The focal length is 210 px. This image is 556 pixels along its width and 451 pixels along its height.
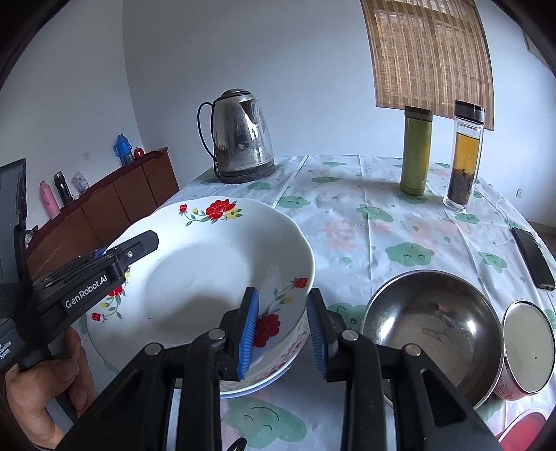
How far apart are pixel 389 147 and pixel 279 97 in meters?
0.980

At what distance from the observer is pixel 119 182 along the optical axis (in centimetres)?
149.8

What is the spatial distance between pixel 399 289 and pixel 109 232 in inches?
82.13

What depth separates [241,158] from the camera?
1.673ft

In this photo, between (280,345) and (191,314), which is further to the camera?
(191,314)

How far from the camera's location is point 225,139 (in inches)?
19.56

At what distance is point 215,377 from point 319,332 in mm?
45

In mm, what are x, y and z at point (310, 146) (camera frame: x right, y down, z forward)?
(255, -775, 1658)

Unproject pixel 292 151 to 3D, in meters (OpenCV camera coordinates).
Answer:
(0.103, -0.757, 1.725)

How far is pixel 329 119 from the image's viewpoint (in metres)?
1.469

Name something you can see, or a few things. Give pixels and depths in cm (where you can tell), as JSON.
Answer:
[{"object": "patterned dish", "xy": [278, 368]}, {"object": "steel bowl", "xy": [431, 326], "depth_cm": 14.0}, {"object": "red-sided tin", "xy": [528, 350]}]

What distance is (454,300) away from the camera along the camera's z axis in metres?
0.133

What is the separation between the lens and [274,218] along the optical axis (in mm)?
176

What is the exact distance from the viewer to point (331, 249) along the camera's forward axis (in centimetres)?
28.1

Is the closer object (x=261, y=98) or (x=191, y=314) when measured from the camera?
(x=191, y=314)

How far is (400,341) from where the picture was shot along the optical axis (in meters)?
0.146

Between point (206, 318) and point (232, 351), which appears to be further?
point (206, 318)

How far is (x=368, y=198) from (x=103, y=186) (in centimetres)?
200.3
